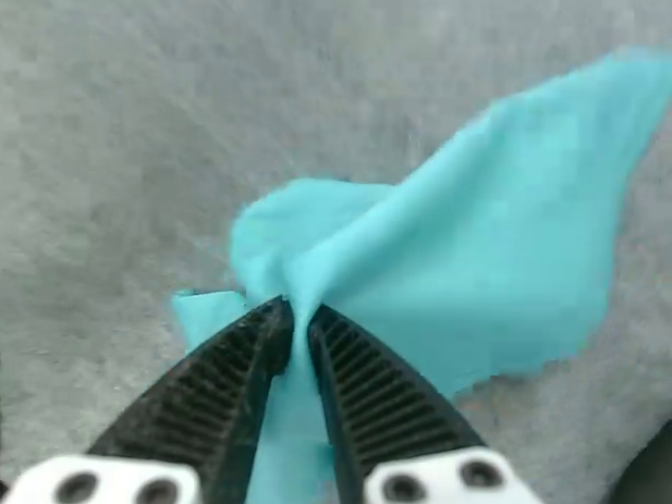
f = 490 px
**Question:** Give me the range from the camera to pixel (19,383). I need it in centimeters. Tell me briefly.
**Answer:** 23.5 cm, roughly.

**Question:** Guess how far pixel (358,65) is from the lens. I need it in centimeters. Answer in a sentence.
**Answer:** It's 21.6 cm away.

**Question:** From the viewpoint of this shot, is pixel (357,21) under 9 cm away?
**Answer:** no

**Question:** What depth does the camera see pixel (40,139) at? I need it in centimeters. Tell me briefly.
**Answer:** 21.8 cm from the camera.

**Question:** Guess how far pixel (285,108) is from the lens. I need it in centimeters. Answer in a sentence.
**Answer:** It's roughly 21.8 cm from the lens.

